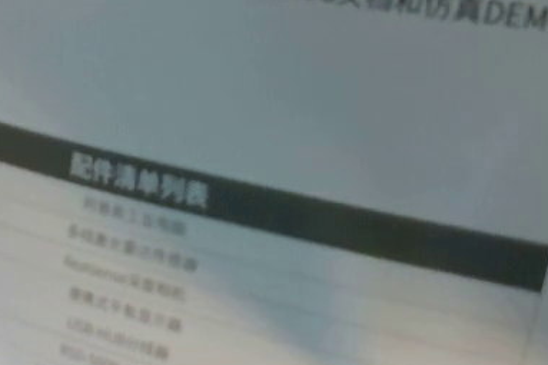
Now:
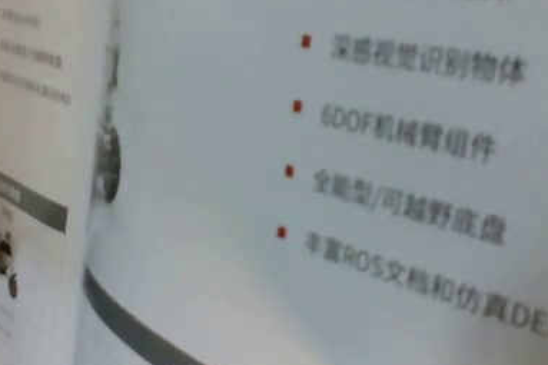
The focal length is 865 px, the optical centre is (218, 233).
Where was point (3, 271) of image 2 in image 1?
out of view
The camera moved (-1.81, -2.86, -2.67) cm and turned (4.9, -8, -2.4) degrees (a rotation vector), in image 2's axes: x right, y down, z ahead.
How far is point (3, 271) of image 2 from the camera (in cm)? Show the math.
Same point in image 1: out of view, so can't triangulate
Depth by eye ≈ 31.7 cm
